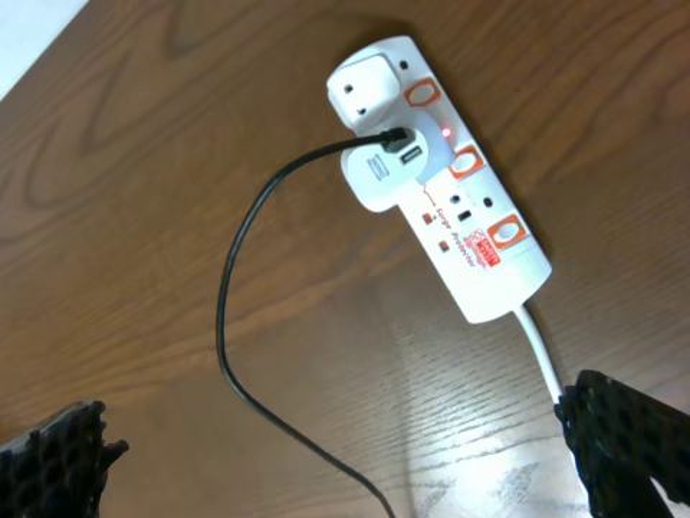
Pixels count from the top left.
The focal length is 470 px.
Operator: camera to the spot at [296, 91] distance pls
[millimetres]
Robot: 367 mm
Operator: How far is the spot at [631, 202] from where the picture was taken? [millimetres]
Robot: 312 mm
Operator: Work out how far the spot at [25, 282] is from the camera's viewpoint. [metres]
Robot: 0.503 m
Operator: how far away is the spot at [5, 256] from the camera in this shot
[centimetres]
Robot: 50.7 cm
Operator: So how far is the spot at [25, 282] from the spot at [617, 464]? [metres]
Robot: 0.587 m
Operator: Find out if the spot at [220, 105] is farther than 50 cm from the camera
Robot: no
